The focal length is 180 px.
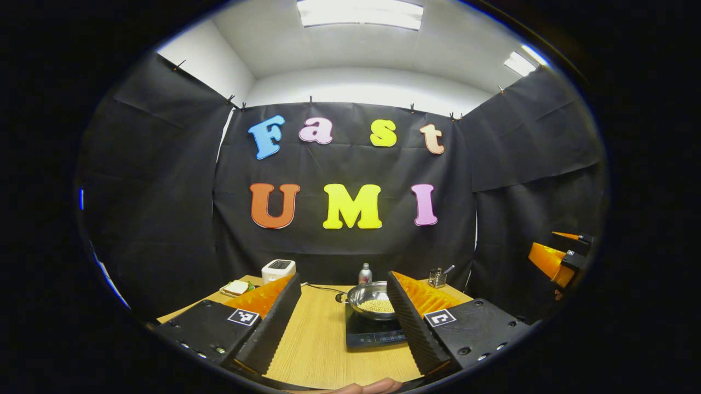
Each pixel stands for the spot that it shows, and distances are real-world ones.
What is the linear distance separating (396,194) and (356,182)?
26.3 cm

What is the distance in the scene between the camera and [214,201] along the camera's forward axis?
0.889 m

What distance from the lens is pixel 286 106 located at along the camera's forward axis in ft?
3.463

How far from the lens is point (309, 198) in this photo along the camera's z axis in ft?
3.256

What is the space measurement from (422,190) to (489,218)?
0.543m

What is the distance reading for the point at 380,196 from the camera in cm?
104.3

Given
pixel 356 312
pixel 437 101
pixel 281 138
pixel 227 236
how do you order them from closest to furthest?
pixel 356 312
pixel 227 236
pixel 281 138
pixel 437 101

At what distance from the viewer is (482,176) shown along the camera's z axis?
3.158 ft

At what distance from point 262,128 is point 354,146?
0.650m

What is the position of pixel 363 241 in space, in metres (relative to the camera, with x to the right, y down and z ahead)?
(0.082, 0.270, 0.987)

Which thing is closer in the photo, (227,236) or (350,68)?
(227,236)

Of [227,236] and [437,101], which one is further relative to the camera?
[437,101]

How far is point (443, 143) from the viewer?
1.137m

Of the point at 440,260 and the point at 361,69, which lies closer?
the point at 440,260

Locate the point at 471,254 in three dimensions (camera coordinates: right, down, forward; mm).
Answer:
(871, 439, 974)

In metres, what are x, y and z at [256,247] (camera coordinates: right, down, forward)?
(-0.556, 0.315, 0.908)

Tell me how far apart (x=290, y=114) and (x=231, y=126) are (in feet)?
1.540

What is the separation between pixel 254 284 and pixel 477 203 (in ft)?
5.001

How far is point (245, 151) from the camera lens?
96.8 cm

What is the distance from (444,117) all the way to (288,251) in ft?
5.501

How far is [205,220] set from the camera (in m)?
0.769

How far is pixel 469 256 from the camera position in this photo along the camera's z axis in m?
0.968

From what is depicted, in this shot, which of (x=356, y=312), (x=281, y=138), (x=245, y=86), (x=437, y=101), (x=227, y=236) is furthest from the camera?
(x=437, y=101)
